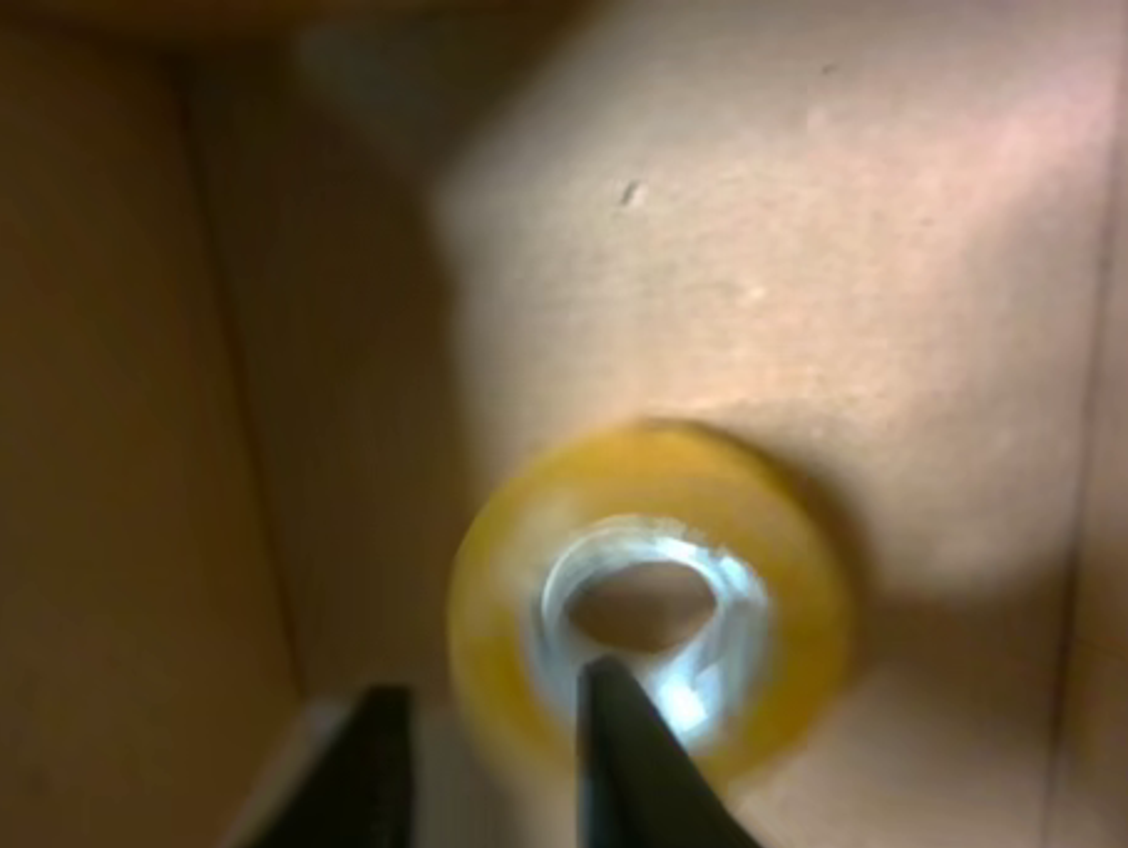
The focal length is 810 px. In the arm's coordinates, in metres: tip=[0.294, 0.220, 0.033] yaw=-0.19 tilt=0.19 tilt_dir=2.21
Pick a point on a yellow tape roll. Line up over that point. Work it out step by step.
Yellow tape roll: pixel (657, 476)
Where the gripper would land: (517, 585)
Gap right in the picture ≈ 0.021 m
Gap up in the picture ≈ 0.020 m
Picture right, in the arm's axes = (cos(yaw), sin(yaw)) = (cos(-0.19), sin(-0.19)) = (0.982, -0.189)
Picture up, in the arm's axes = (-sin(yaw), cos(yaw)) = (0.189, 0.982)
Move = gap right × picture right + gap up × picture up = 0.021 × (0.982, -0.189) + 0.020 × (0.189, 0.982) = (0.024, 0.016) m
Target = tip + move = (0.294, 0.220) + (0.024, 0.016) = (0.318, 0.236) m
Length of the move = √(0.024² + 0.016²) = 0.029 m
Already lined up (within 0.02 m)? 0.029 ≥ 0.02, so no
